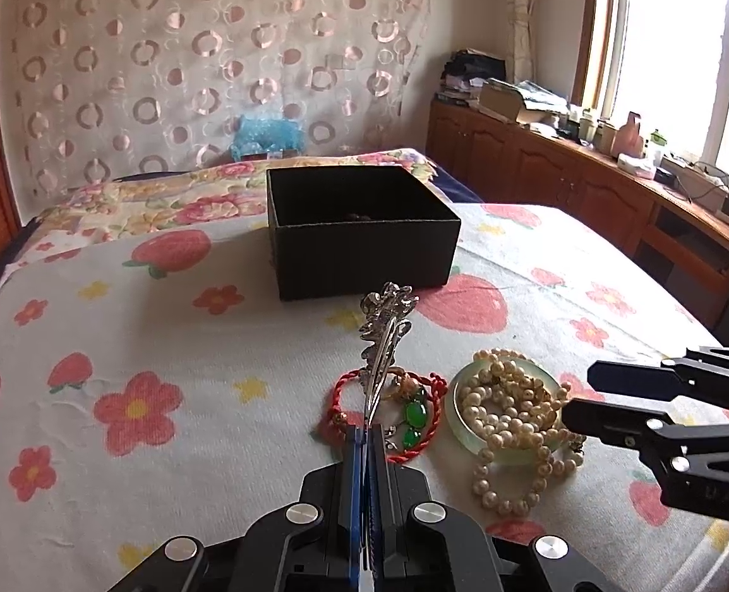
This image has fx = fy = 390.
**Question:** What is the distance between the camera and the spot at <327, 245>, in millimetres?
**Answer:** About 248 millimetres.

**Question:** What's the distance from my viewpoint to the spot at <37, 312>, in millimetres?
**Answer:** The spot at <37, 312> sits about 235 millimetres away.

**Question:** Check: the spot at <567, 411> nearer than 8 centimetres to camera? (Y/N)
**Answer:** N

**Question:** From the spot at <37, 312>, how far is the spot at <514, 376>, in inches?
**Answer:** About 14.1 inches, straight-line.

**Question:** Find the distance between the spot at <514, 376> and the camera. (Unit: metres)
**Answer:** Looks like 0.209 metres.

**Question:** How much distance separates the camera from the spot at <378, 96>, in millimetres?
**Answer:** Roughly 2006 millimetres.

